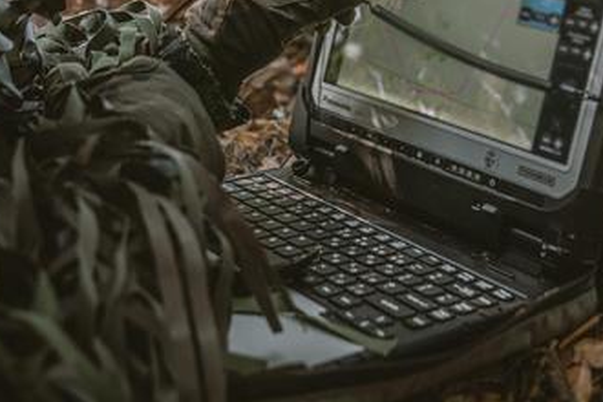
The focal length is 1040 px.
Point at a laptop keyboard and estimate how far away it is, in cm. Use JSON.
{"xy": [362, 265], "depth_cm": 63.8}
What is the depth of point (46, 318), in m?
0.491
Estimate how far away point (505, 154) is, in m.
0.660
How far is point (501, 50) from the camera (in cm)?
67.5
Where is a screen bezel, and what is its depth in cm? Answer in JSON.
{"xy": [459, 136], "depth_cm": 68.5}
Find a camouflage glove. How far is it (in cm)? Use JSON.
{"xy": [271, 0], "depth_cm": 69.9}
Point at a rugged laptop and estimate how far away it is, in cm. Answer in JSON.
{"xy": [463, 95], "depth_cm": 69.0}
